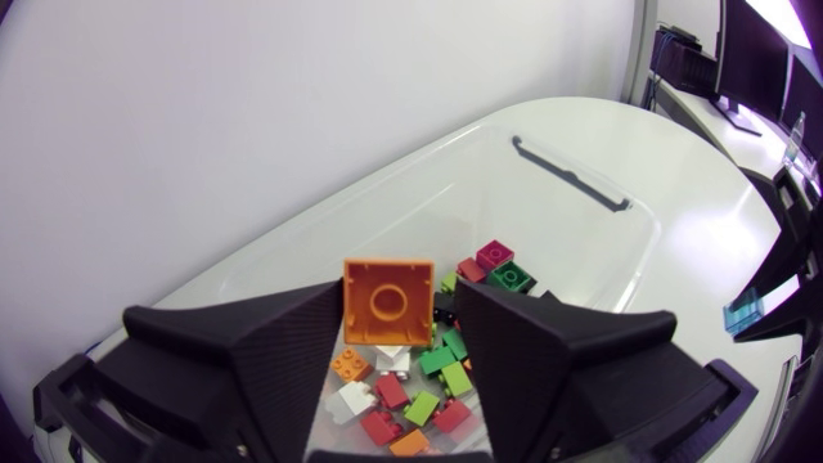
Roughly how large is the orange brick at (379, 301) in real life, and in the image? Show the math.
Actual span ≈ 3.1 cm
Edge pixels: (343, 301), (432, 303)
Apparent span = sqrt((432 - 343)^2 + (303 - 301)^2) = 89 px
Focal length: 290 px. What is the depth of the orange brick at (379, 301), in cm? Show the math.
Depth = focal length * actual span / apparent span = 290 * 3.1 / 89 = 10.1 cm
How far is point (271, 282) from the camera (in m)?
0.19
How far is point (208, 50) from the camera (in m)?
0.27
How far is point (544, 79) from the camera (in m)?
0.70
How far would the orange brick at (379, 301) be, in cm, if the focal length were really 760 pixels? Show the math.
Depth = focal length * actual span / apparent span = 760 * 3.1 / 89 = 26.5 cm
